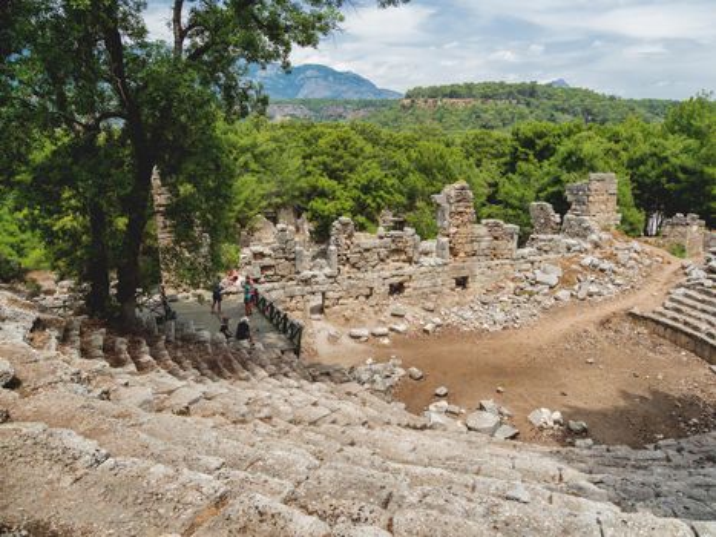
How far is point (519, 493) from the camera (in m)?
4.25
